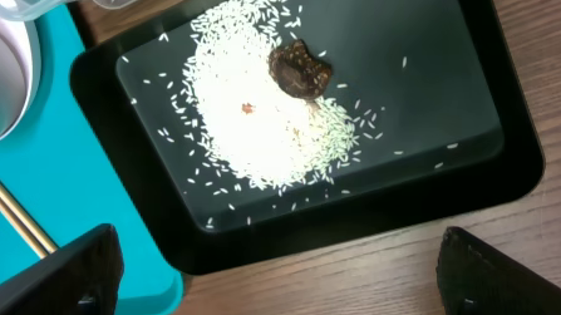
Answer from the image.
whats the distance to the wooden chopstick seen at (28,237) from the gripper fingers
roughly 39 cm
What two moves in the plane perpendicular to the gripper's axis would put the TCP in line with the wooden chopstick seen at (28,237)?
left by 24 cm, down by 21 cm
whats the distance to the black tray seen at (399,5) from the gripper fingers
roughly 20 cm
